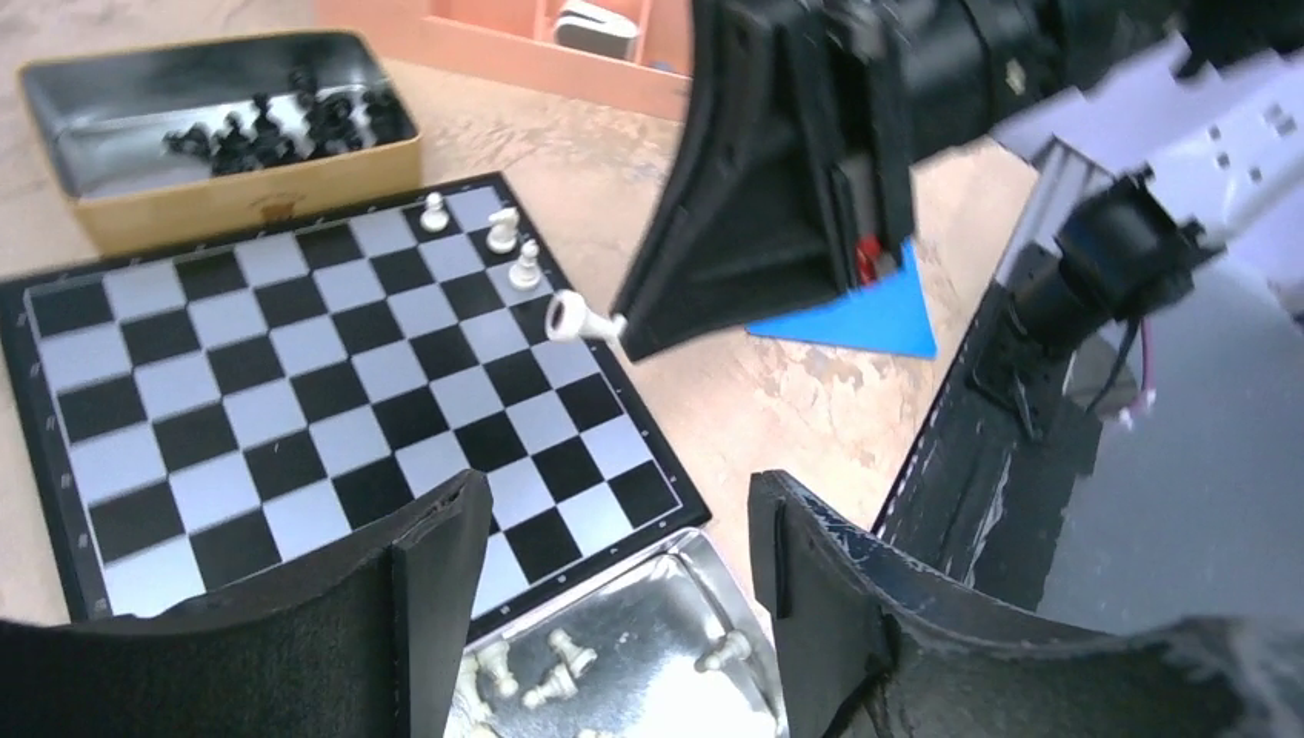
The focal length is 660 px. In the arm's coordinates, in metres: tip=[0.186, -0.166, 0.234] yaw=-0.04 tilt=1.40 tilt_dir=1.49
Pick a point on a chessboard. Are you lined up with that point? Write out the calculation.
Chessboard: pixel (269, 375)
Spot straight below the gripper: (534, 654)
Gap right in the image ≈ -0.154 m
Gap up in the image ≈ 0.127 m
Image right, in the arm's axes = (cos(yaw), sin(yaw)) = (cos(-0.04), sin(-0.04)) = (0.999, -0.040)
Image up, in the arm's axes = (-sin(yaw), cos(yaw)) = (0.040, 0.999)
Move = gap right · image right + gap up · image up = -0.154 · (0.999, -0.040) + 0.127 · (0.040, 0.999) = (-0.149, 0.133) m
Goal = tip + move = (0.186, -0.166) + (-0.149, 0.133) = (0.037, -0.033) m
Distance to move = √((-0.149)² + 0.133²) = 0.200 m
Lined up (within 0.02 m)? 0.200 ≥ 0.02, so no
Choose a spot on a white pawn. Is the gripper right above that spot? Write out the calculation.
White pawn: pixel (577, 657)
Spot straight below the gripper: (534, 654)
Gap right in the image ≈ 0.022 m
Gap up in the image ≈ -0.001 m
Image right, in the arm's axes = (cos(yaw), sin(yaw)) = (cos(-0.04), sin(-0.04)) = (0.999, -0.040)
Image up, in the arm's axes = (-sin(yaw), cos(yaw)) = (0.040, 0.999)
Move = gap right · image right + gap up · image up = 0.022 · (0.999, -0.040) + (-0.001) · (0.040, 0.999) = (0.022, -0.002) m
Goal = tip + move = (0.186, -0.166) + (0.022, -0.002) = (0.208, -0.168) m
Distance to move = √(0.022² + (-0.002)²) = 0.022 m
Lined up (within 0.02 m)? 0.022 ≥ 0.02, so no
